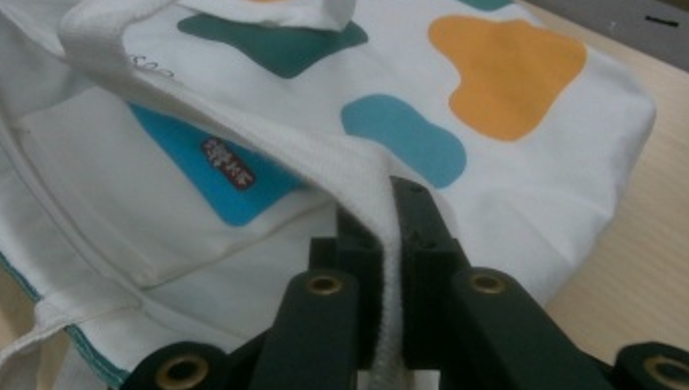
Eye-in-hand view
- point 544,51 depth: 11.4 inches
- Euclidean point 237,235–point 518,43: 9.0 inches
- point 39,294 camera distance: 7.1 inches
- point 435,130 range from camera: 9.9 inches
